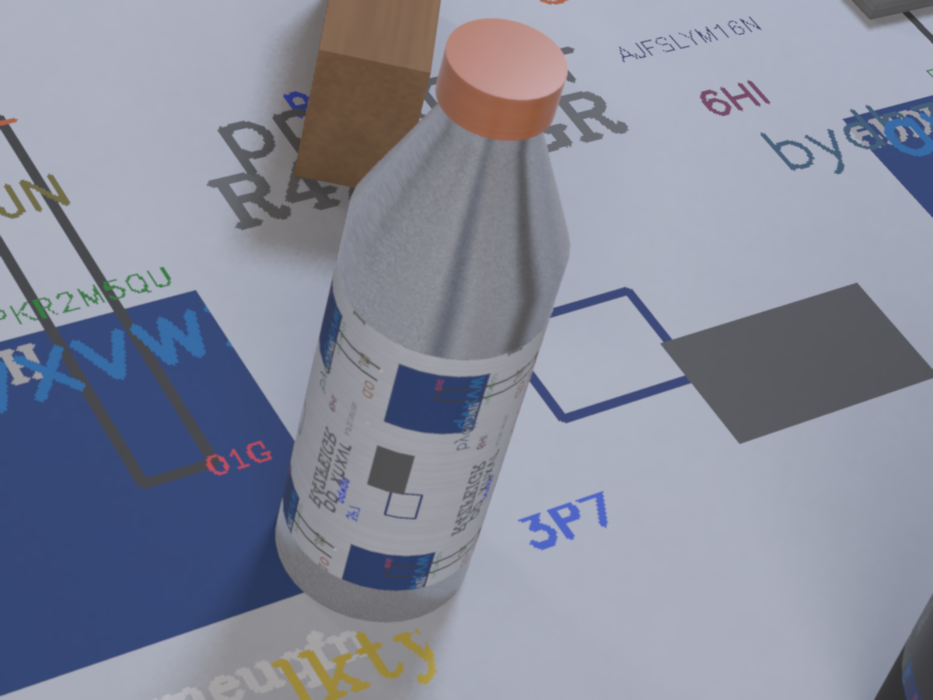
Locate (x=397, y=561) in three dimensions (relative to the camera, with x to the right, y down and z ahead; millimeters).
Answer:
(-19, 59, 659)

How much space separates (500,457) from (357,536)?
0.148 ft

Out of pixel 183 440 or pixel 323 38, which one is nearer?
pixel 183 440

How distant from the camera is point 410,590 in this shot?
670 millimetres

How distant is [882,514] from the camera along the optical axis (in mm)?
748

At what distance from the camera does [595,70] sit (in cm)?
87.4

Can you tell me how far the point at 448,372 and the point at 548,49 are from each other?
0.088 m

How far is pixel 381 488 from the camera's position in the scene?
63.7 centimetres

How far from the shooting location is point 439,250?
582 millimetres

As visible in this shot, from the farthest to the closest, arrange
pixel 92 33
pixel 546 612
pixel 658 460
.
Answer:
pixel 92 33, pixel 658 460, pixel 546 612

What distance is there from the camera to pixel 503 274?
586 mm

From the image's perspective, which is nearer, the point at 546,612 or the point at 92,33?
the point at 546,612

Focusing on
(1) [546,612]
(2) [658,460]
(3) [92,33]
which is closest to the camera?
(1) [546,612]

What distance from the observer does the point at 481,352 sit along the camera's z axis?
0.600 m

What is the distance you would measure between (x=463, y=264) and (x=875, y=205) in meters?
0.310

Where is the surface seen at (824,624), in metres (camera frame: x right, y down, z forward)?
(0.108, 0.083, 0.712)

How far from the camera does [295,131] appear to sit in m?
0.817

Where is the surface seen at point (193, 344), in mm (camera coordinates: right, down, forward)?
(-85, -2, 739)

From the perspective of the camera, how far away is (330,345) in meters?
0.622

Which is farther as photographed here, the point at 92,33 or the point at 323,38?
the point at 92,33

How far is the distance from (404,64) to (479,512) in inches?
6.84

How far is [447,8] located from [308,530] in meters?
0.283

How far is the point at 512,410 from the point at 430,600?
0.076 m
